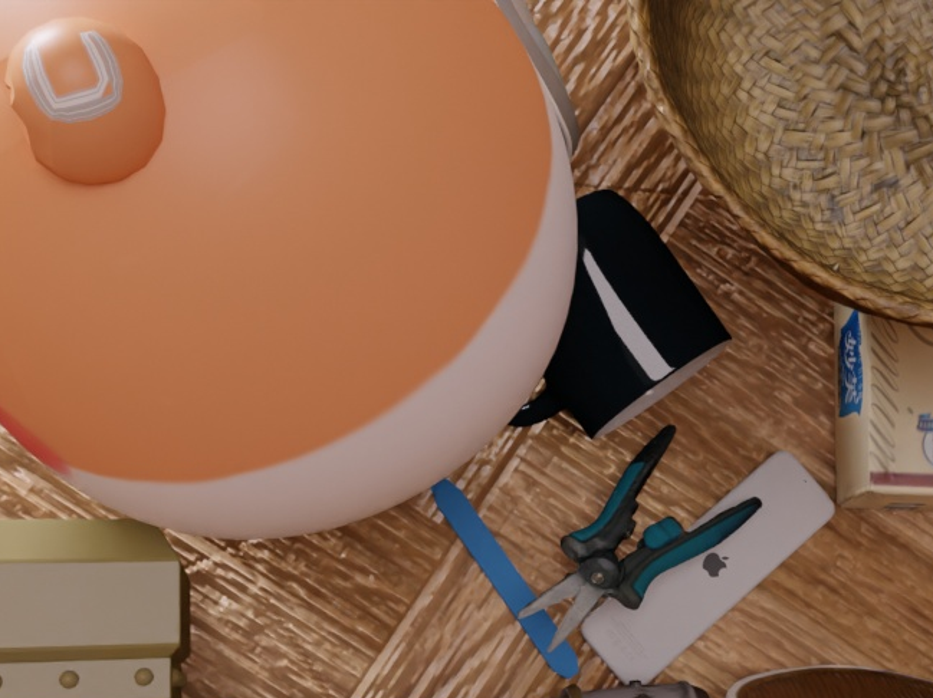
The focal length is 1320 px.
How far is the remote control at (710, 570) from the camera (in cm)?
67.6
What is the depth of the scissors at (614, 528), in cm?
64.4
